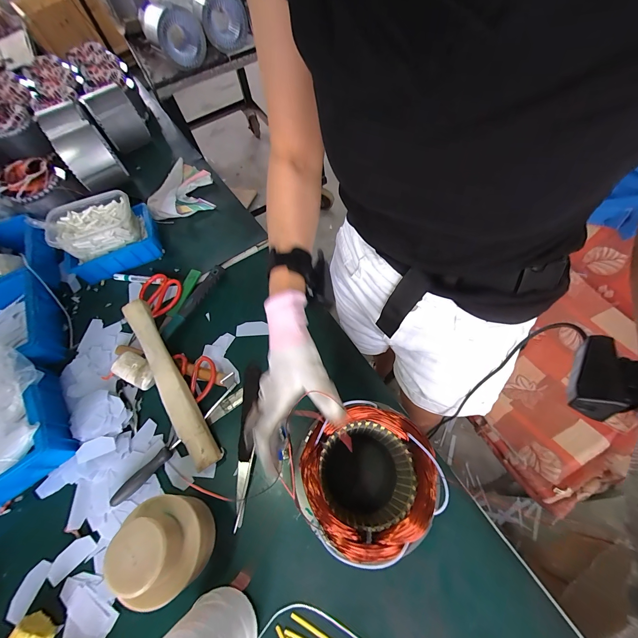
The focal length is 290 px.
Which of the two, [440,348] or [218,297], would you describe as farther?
[218,297]

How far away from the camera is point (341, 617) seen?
1.219 ft

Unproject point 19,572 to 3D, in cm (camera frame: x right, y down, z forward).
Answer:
(-43.5, 36.8, 42.2)

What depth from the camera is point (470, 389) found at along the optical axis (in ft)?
1.582

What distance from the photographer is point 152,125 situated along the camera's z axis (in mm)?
953

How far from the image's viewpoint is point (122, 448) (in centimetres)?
48.4

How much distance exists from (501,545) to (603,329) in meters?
0.616

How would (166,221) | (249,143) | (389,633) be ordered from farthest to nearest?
(249,143) → (166,221) → (389,633)

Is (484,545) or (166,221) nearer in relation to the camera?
(484,545)

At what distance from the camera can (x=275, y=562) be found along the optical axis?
0.406 metres

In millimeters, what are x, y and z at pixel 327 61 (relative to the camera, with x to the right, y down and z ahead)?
(6, -173, 195)

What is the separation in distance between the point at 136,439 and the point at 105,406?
8.4cm

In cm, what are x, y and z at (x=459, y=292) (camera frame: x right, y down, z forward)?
(15.8, -3.0, 32.7)

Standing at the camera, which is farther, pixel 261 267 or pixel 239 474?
pixel 261 267

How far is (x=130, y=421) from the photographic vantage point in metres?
0.506

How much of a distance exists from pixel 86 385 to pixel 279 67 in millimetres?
600

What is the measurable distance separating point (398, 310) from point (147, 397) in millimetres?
470

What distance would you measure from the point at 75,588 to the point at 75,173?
2.822ft

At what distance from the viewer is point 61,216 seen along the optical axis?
2.101 ft

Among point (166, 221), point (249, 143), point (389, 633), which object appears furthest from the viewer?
point (249, 143)

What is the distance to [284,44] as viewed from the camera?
23.9 centimetres

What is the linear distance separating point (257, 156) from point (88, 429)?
1.953 meters

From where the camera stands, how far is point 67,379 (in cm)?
55.3
